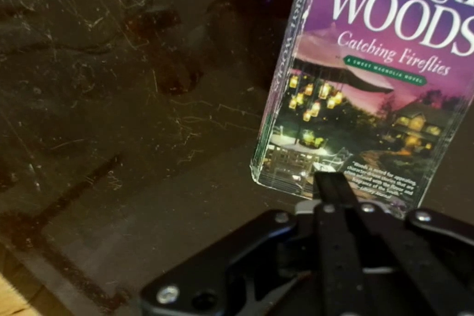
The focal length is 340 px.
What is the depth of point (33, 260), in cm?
31.0
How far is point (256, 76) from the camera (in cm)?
22.4
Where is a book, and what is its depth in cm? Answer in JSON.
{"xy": [390, 47], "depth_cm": 18.1}
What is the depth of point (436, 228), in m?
0.114
